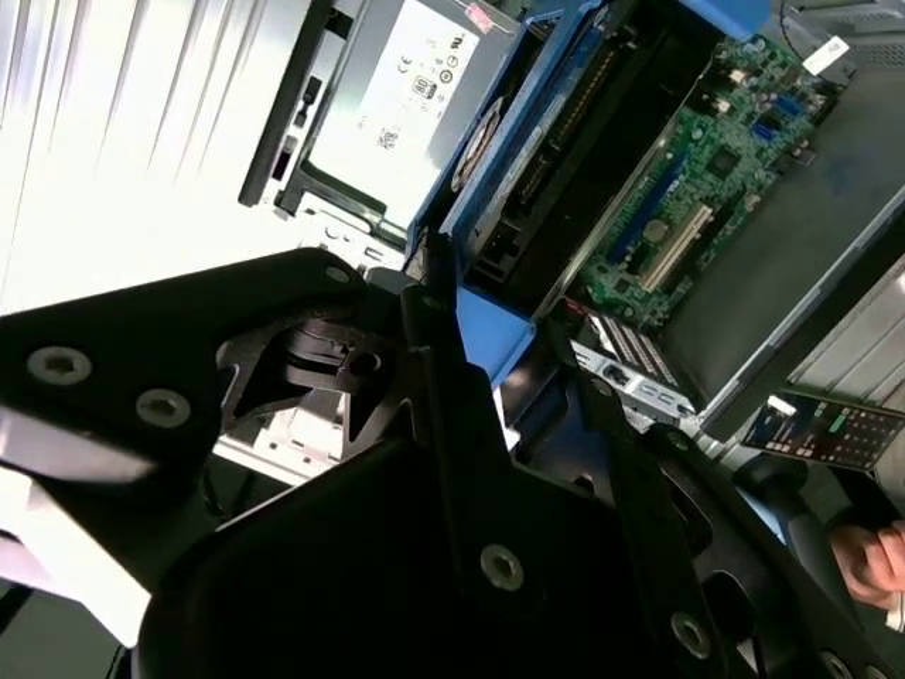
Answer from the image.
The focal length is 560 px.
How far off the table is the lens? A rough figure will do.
About 49 centimeters
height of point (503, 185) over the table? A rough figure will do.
About 35 centimeters
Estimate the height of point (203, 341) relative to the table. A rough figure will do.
About 42 centimeters
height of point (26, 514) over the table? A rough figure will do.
About 44 centimeters
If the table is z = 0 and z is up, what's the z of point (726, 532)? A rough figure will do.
About 42 centimeters
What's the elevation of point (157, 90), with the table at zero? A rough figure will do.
About 0 centimeters
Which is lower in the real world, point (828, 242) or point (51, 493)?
Point (828, 242)
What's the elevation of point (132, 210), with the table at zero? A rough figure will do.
About 0 centimeters
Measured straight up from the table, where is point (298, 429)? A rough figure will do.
About 2 centimeters
